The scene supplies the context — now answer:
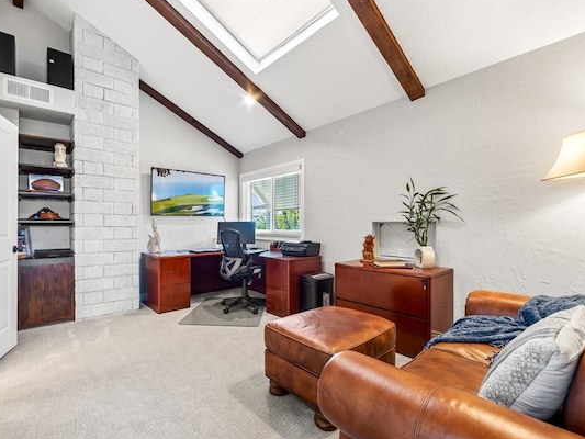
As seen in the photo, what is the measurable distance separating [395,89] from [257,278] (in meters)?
2.97

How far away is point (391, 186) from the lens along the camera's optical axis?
3131 mm

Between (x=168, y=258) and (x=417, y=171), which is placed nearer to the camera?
(x=417, y=171)

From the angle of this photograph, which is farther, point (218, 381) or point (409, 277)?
point (409, 277)

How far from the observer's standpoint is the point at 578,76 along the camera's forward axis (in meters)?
2.12

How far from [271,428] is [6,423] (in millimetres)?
1446

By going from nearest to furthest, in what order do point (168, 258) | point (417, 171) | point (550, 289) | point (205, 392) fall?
point (205, 392) < point (550, 289) < point (417, 171) < point (168, 258)

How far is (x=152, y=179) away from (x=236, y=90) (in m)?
1.70

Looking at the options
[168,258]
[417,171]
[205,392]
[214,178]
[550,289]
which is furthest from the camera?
[214,178]

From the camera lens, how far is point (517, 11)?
2089 millimetres

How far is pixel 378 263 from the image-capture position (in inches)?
110

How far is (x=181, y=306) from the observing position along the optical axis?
12.0 feet

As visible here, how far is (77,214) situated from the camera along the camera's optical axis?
124 inches

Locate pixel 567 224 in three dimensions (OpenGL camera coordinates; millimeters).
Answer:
(1846, -34, -2169)

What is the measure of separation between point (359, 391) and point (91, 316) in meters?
3.41

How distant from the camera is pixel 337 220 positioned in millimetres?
3645

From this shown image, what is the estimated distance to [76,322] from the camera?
3102 mm

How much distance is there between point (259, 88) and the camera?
3.50 meters

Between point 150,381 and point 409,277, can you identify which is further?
point 409,277

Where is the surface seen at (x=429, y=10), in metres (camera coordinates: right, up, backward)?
(0.97, 1.50, -2.23)

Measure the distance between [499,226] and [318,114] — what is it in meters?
2.19

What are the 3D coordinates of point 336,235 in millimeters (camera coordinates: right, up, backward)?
(513, -193, -3652)

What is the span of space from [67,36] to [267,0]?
2.74 m
